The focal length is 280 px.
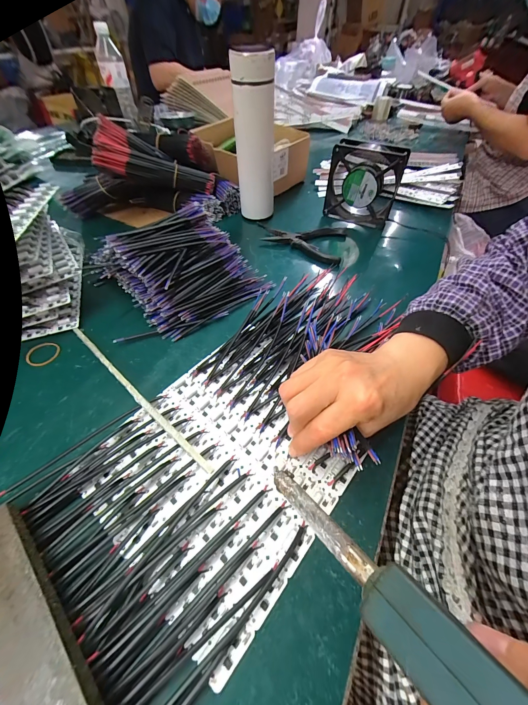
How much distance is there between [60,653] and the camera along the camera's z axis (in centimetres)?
16.0

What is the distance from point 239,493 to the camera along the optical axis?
0.237 m

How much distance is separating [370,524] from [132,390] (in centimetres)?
24.7

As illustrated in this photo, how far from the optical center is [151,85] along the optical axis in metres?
1.030

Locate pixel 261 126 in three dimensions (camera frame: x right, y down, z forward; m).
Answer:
(-0.004, -0.367, 0.452)

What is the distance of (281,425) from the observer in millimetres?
275

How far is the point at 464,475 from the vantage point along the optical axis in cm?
28.2

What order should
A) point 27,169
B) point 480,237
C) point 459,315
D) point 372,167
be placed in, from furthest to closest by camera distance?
point 480,237 → point 27,169 → point 372,167 → point 459,315

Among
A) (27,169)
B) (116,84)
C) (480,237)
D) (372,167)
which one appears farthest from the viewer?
(480,237)

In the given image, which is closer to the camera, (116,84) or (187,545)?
(187,545)

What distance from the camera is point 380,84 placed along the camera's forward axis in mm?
1041

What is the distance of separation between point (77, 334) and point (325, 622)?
37.8 cm

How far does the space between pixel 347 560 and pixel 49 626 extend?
184 mm

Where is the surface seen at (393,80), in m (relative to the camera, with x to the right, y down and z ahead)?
(0.522, -1.094, 1.118)

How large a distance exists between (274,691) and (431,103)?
1618 mm

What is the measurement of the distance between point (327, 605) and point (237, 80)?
58.6cm

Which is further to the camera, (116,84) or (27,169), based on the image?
(116,84)

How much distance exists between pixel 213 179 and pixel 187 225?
0.195 meters

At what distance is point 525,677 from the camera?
4.74 inches

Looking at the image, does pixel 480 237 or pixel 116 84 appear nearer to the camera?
pixel 116 84

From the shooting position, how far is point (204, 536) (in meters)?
0.217

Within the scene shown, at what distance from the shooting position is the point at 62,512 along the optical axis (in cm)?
22.5

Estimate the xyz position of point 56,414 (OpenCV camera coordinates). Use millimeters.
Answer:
(-212, 63, 284)
